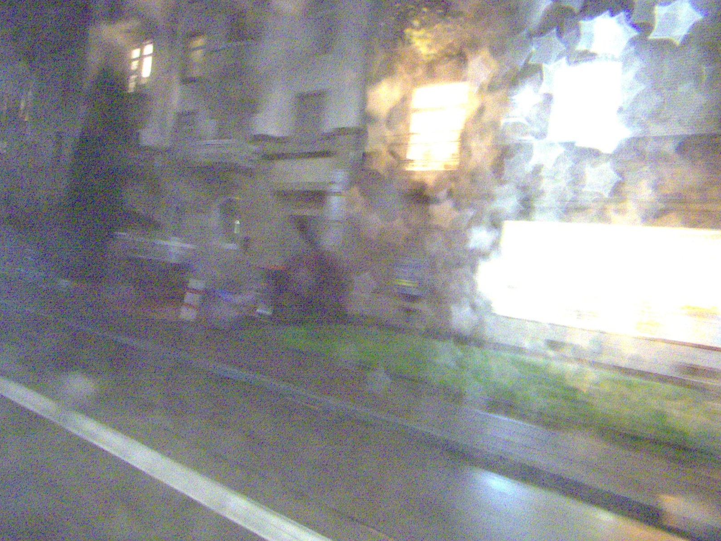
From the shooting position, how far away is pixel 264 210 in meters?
16.5

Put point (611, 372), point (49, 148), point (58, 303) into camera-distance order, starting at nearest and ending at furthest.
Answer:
point (611, 372) → point (58, 303) → point (49, 148)

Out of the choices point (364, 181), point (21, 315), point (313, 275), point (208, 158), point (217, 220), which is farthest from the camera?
point (217, 220)

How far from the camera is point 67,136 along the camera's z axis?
87.6ft

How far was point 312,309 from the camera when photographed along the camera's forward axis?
41.2ft

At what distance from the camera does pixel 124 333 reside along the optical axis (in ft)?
26.1

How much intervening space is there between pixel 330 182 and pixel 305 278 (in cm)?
391

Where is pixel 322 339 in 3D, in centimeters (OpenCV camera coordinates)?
(-69, 122, 821)

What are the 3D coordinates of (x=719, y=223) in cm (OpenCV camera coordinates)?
(747, -94, 896)

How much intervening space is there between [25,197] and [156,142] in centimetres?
1334

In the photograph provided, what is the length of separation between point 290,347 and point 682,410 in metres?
5.85

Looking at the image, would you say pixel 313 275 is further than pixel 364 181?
No

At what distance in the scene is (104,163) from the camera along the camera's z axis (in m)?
13.3

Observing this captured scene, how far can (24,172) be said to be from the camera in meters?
28.3

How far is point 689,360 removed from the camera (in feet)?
29.6

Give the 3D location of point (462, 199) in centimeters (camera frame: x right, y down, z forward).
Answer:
(284, -189, 1227)

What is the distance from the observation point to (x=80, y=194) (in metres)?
13.1

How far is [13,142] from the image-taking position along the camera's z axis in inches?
1190

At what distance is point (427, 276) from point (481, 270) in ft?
5.13

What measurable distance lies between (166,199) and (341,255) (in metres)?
10.8

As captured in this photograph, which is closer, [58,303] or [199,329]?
[199,329]

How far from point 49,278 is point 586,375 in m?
13.6

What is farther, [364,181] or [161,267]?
[161,267]
